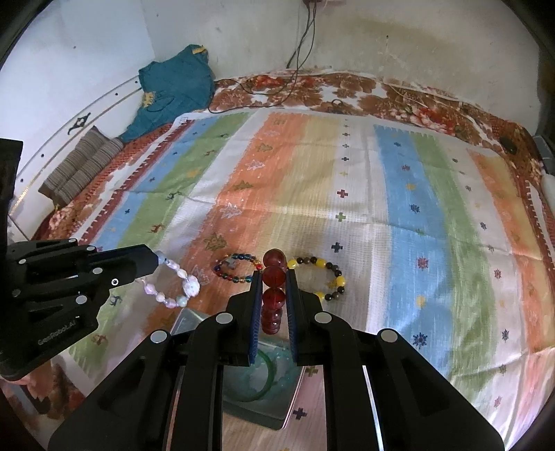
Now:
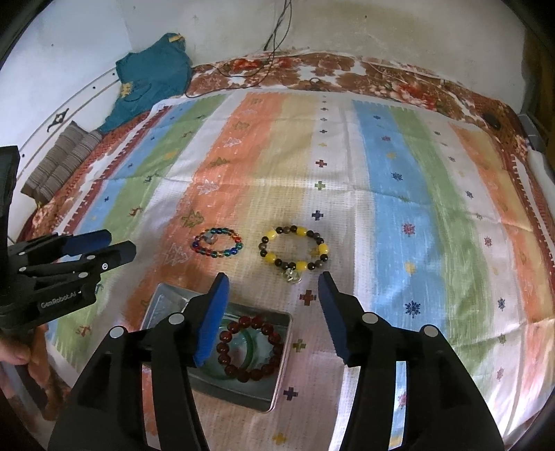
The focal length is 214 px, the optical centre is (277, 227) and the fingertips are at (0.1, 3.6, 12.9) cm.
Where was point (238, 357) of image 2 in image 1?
[258, 381]
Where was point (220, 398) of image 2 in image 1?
[234, 415]
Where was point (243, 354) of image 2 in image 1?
[264, 378]
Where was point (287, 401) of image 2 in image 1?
[296, 420]
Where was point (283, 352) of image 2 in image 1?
[299, 377]
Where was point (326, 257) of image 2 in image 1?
[343, 289]
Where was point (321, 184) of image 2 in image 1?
[342, 215]
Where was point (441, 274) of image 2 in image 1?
[449, 308]
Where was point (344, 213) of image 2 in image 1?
[362, 247]
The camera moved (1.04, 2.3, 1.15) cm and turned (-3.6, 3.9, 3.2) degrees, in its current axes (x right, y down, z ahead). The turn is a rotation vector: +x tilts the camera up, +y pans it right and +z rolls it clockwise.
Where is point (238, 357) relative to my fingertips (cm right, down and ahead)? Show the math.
Match in image 1: (258, 381)
Lens distortion: noticeable, but triangulation still works here
With the camera's turn undone = (258, 381) rotated by (3.6, -3.9, -3.2) degrees = (252, 364)
Shift in x = 252 - 238 = 14 px
Pixels from centre = 252 - 277 = -25 px
Depth = (focal length * move right - pixels from centre * move ahead) / shift = (214 * 1.04 - (-25) * 1.15) / 14 = (222.56 - (-28.75)) / 14 = 251.31 / 14 = 18.0 cm
Right of the camera ~ -3.8 cm
Down from the camera ~ 12.9 cm
Offset = (right, down, depth) - fingertips = (-3.8, 12.9, 18.0) - (0.1, 3.6, 12.9) = (-3.9, 9.3, 5.1) cm
Would closing now pinch that exact spot? no
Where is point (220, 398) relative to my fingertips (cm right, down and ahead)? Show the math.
Match in image 1: (234, 415)
Lens distortion: too large to triangulate
Estimated depth ~ 14.4 cm
Right of the camera ~ -5.2 cm
Down from the camera ~ 15.7 cm
Offset = (right, down, depth) - fingertips = (-5.2, 15.7, 14.4) - (0.1, 3.6, 12.9) = (-5.3, 12.1, 1.5) cm
Would closing now pinch that exact spot? no
